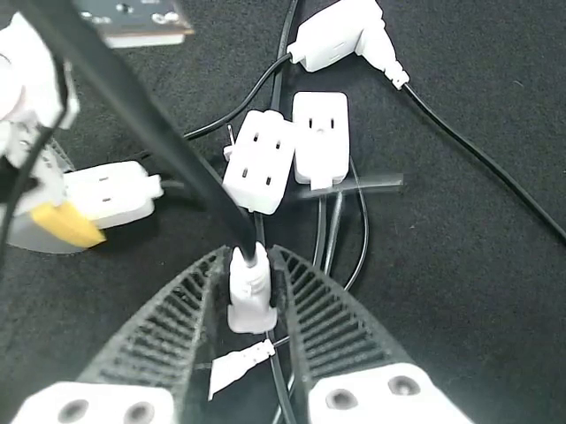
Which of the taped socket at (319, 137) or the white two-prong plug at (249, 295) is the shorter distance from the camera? The white two-prong plug
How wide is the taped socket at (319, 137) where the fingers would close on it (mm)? About 28 mm
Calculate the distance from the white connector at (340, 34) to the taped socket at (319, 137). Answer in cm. About 6.6 cm
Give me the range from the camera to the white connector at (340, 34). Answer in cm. About 23.0 cm
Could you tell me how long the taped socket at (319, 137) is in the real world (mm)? About 54 mm
